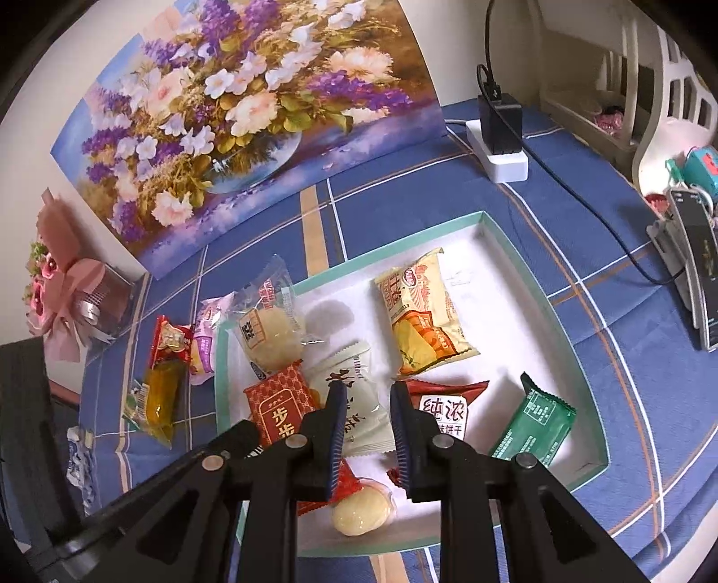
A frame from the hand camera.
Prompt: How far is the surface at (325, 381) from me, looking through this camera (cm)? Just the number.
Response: 20.5

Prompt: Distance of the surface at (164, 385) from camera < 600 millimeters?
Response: yes

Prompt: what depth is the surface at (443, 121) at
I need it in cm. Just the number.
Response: 31.1

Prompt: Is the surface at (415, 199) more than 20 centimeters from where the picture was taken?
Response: yes

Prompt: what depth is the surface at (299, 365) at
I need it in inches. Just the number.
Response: 8.5

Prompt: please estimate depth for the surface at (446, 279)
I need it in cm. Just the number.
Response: 23.2

